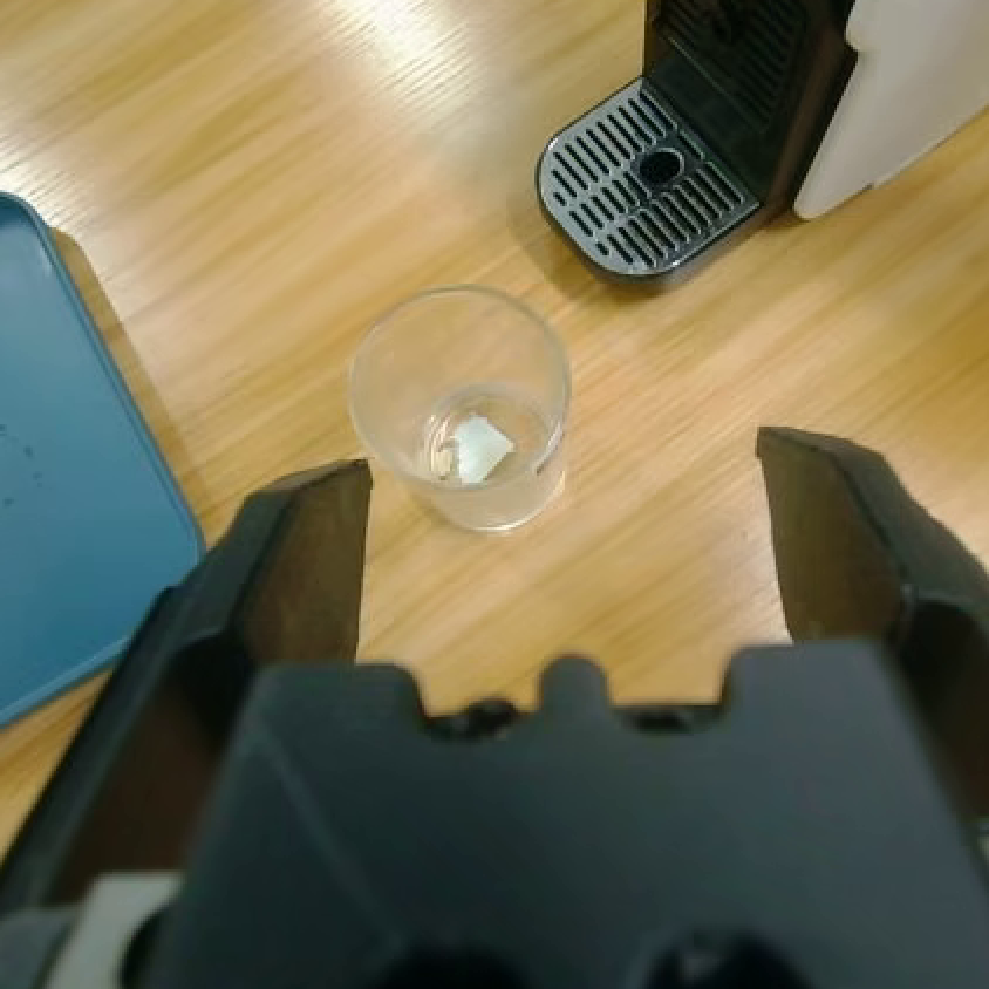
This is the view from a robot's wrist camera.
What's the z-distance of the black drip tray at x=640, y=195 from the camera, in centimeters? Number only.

30.0

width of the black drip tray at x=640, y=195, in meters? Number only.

0.071

